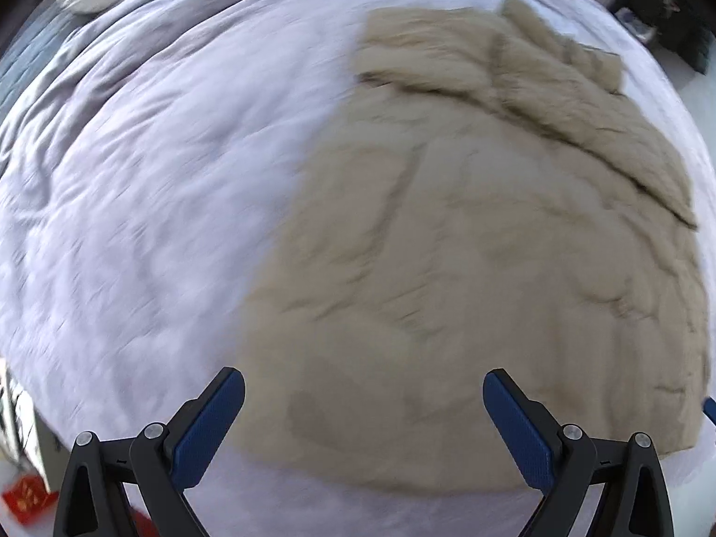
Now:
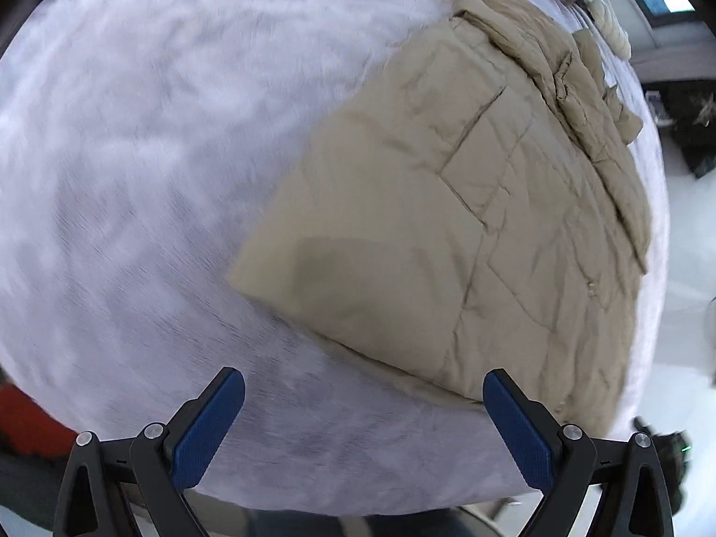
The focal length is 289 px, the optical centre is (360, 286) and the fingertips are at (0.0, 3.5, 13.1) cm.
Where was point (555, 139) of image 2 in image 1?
[515, 156]
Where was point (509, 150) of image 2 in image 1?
[440, 224]
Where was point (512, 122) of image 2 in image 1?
[437, 186]
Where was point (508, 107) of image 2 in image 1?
[430, 168]
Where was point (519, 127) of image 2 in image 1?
[448, 186]
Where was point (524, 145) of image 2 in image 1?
[462, 201]
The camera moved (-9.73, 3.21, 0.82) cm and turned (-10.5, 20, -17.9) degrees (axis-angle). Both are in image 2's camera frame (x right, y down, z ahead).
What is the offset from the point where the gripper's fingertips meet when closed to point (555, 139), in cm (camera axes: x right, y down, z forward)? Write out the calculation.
In image 1: (515, 156)
Lens distortion: too large to triangulate
Estimated depth ≈ 18.9 cm
Right of the camera ≈ 17.5 cm
Down from the camera ≈ -13.2 cm
Offset = (right, down, depth) - fingertips = (17.5, -13.2, 18.9) - (0.0, 3.5, 13.1) = (17.5, -16.7, 5.8) cm
Between the fingers? no
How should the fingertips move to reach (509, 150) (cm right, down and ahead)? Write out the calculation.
In image 1: (440, 224)
Lens distortion: too large to triangulate
Estimated depth ≈ 15.7 cm
Right of the camera ≈ 9.9 cm
Down from the camera ≈ -9.0 cm
Offset = (right, down, depth) - fingertips = (9.9, -9.0, 15.7) - (0.0, 3.5, 13.1) = (9.9, -12.5, 2.6) cm
Between the fingers? no
